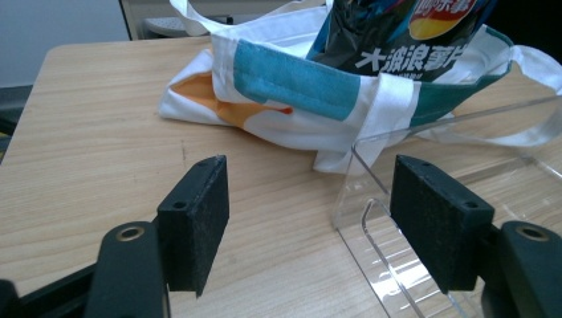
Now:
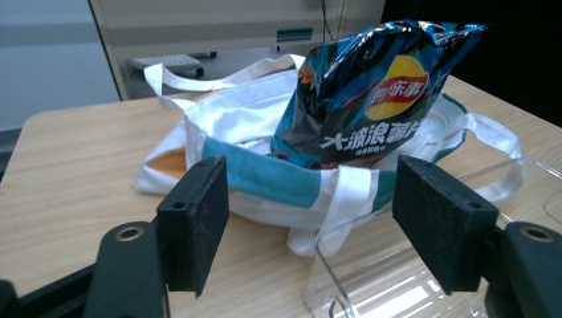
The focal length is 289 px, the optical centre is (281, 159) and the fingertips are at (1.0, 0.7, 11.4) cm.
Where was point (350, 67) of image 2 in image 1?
out of view
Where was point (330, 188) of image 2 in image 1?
[368, 98]
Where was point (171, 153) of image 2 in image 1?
[197, 76]
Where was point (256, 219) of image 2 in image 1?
[283, 143]
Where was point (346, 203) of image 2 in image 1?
[386, 108]
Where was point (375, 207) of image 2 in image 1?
[413, 124]
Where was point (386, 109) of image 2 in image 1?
[429, 27]
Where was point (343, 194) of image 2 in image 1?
[384, 99]
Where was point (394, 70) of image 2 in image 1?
out of view
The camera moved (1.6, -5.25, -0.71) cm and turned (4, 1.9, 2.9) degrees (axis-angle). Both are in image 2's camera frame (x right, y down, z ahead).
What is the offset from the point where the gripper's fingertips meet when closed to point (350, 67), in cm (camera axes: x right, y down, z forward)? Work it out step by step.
Same point in image 1: out of view, so can't triangulate
Depth by eye ≈ 20.0 cm
Right of the camera = (x − centre x) × depth ÷ focal length = (350 − 281) × 20.0 ÷ 289 = 4.8 cm
Down from the camera = (y − centre y) × depth ÷ focal length = (67 − 159) × 20.0 ÷ 289 = -6.4 cm
From the fingertips = (right, down, depth) − fingertips = (4.8, -6.4, 20.0) − (1.0, 0.7, 11.4) = (3.8, -7.1, 8.6) cm
If I closed now, would that point be between the fingertips? no
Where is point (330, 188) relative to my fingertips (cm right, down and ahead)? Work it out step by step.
Same point in image 1: (368, 98)
Lens distortion: small
Without the rotation = (368, 98) rotated by (-4, -1.9, -2.9) degrees = (354, 115)
Shift in y = 115 − 188 = -73 px
Pixels from centre = 115 − 159 = -44 px
Depth = (focal length × move down − pixels from centre × move ahead) ÷ shift = (289 × (-5.25) − (-44) × (-0.71)) ÷ (-73) = (-1517.25 − 31.24) ÷ (-73) = -1548.49 ÷ (-73) = 21.2 cm
Right of the camera = (x − centre x) × depth ÷ focal length = (330 − 281) × 21.2 ÷ 289 = 3.6 cm
Down from the camera = (y − centre y) × depth ÷ focal length = (188 − 159) × 21.2 ÷ 289 = 2.1 cm
From the fingertips = (right, down, depth) − fingertips = (3.6, 2.1, 21.2) − (1.0, 0.7, 11.4) = (2.6, 1.4, 9.8) cm
If I closed now, would that point be between the fingertips? no
